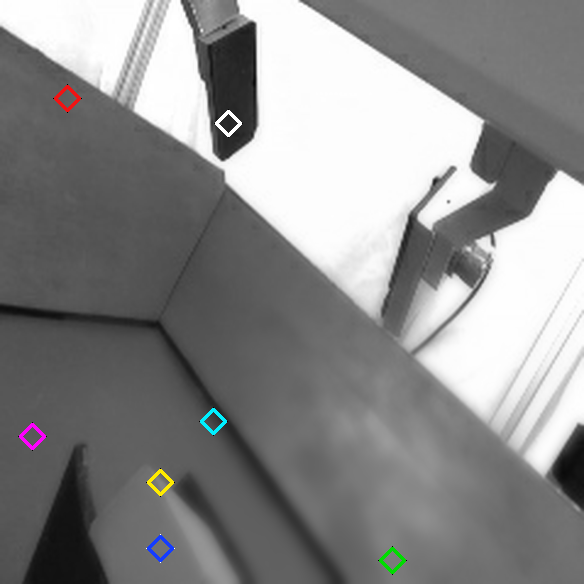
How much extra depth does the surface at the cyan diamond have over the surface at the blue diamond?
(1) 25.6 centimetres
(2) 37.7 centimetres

1

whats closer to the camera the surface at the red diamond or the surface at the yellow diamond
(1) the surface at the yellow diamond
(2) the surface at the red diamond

1

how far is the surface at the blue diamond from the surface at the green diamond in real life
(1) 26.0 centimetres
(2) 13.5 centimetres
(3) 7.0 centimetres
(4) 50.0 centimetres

1

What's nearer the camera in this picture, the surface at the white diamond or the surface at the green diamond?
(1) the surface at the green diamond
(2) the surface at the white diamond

2

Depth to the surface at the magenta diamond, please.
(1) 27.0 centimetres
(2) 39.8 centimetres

1

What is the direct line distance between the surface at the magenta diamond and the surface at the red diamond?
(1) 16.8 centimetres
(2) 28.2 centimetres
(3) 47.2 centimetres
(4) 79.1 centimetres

2

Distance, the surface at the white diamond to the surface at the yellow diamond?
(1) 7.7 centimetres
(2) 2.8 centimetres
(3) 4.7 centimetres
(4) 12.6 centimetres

4

